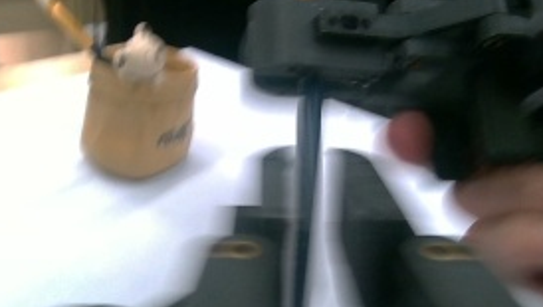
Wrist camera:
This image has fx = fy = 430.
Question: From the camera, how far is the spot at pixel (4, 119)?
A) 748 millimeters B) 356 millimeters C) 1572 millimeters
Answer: B

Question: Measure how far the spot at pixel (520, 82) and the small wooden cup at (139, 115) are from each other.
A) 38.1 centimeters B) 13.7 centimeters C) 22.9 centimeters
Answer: C

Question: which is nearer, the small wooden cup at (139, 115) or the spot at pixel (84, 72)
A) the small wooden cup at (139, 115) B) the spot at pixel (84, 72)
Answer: A

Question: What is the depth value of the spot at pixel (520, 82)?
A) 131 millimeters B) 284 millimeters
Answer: A

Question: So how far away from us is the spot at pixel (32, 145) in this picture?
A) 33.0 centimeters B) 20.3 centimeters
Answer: A

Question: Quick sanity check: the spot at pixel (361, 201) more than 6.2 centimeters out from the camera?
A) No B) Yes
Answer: B

